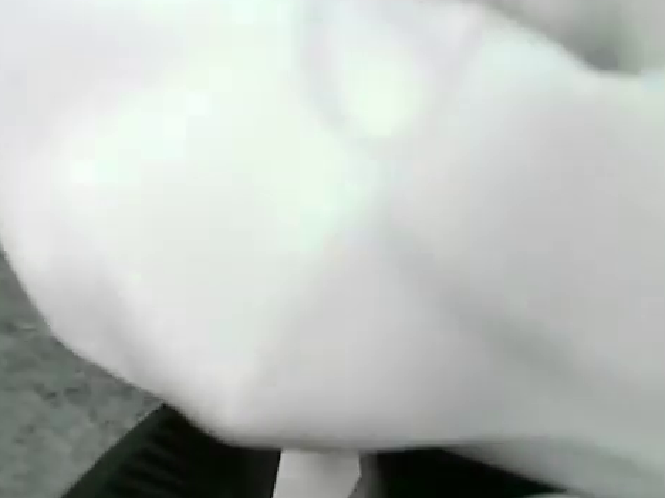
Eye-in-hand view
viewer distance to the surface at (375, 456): 9 cm.
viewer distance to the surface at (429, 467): 9 cm.
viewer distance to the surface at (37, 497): 15 cm.
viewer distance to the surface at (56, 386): 14 cm.
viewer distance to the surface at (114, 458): 9 cm.
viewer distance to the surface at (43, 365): 14 cm.
